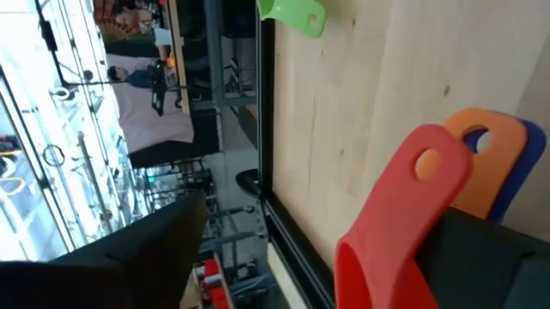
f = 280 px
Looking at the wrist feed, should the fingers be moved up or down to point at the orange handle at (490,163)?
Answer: up
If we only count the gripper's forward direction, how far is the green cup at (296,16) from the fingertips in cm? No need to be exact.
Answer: 18
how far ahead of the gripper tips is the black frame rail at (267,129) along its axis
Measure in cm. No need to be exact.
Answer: 32
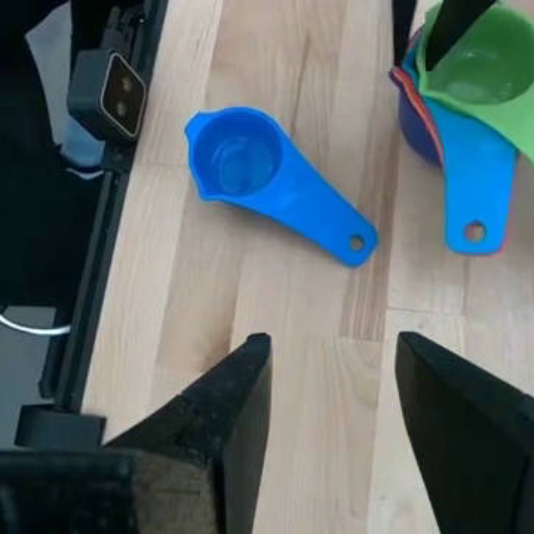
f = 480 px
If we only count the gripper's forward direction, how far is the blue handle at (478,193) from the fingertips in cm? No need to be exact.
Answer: 14
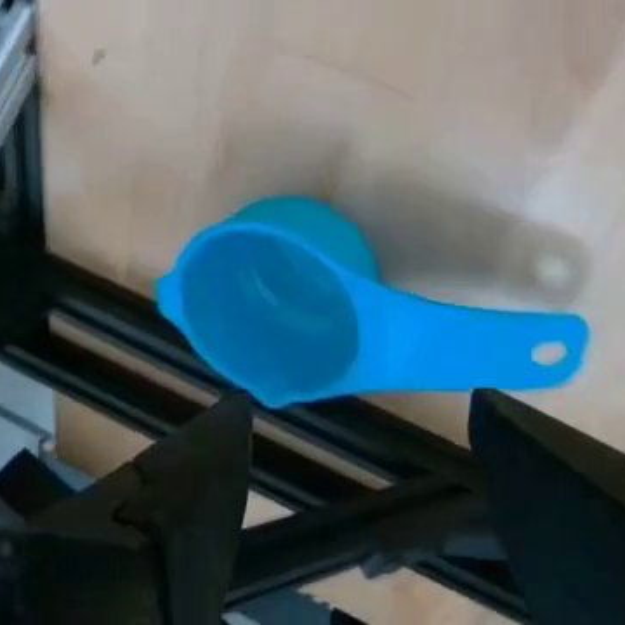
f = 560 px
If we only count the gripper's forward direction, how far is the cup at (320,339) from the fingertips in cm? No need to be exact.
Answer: 10
